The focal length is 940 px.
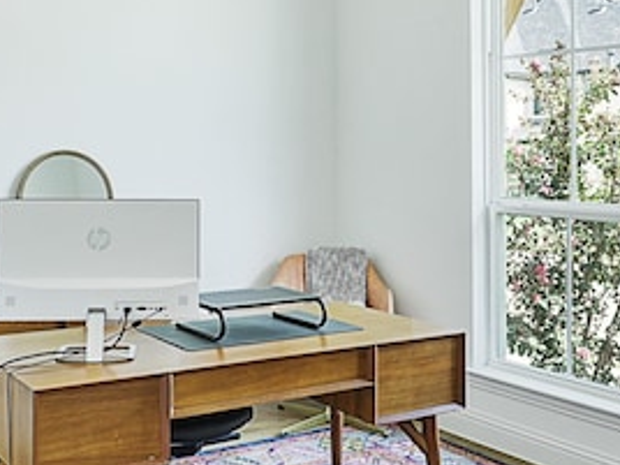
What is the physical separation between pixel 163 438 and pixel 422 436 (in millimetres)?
859

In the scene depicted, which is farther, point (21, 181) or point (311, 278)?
point (311, 278)

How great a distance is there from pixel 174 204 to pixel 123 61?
1954 mm

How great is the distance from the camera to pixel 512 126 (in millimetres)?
4075

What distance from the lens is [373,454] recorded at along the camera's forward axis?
392cm

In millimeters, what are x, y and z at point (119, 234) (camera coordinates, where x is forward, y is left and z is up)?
(2315, 473, -5)

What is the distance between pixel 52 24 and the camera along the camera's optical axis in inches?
153

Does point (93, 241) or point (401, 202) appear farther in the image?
point (401, 202)

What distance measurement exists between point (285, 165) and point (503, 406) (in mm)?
1511

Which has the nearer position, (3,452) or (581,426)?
(3,452)

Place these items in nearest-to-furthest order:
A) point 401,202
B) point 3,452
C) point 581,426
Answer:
point 3,452
point 581,426
point 401,202

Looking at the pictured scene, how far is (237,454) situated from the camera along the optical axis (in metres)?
3.86

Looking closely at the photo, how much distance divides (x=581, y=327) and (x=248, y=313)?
1.52 m

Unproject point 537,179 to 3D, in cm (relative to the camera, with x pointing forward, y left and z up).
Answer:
(397, -93, 23)

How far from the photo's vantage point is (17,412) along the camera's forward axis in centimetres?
213

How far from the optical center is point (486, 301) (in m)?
4.17

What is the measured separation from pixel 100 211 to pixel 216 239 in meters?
2.16

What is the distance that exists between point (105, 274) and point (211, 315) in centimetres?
70

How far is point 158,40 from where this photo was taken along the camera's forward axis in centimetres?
420

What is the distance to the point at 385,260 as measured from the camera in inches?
180

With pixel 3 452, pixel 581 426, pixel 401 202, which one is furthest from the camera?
pixel 401 202

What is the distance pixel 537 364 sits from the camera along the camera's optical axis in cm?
403

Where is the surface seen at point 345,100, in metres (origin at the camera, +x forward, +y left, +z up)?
(4.75, -0.18, 0.67)
